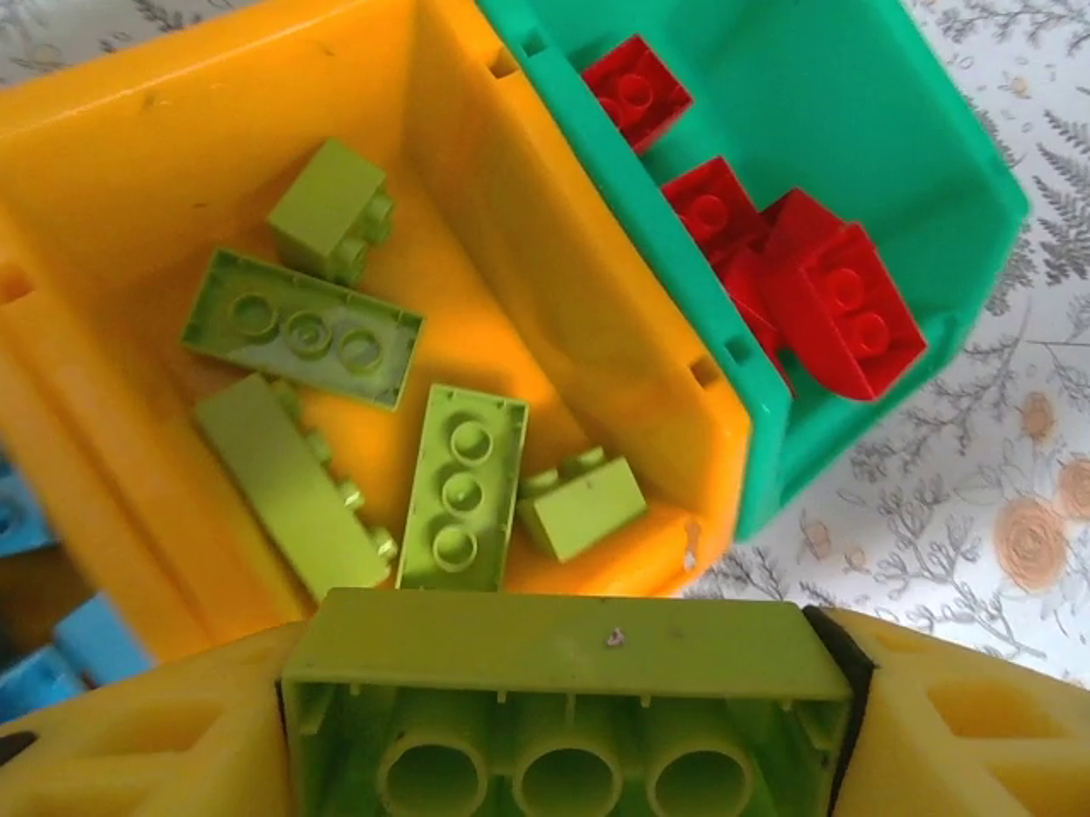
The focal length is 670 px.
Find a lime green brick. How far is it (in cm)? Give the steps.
Pixel: (334, 213)
Endpoints: (298, 270), (371, 163)
Apparent span = sqrt((371 - 298)^2 + (270 - 163)^2) = 130 px
Actual span: about 3.8 cm
Distance = focal length * actual span / apparent span = 670 * 3.8 / 130 = 19.6 cm
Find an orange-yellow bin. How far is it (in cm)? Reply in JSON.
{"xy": [145, 157], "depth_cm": 14.8}
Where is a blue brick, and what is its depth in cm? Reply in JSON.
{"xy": [96, 642], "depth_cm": 15.3}
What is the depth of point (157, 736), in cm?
6.6
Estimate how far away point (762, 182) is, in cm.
25.4
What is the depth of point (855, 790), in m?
0.076
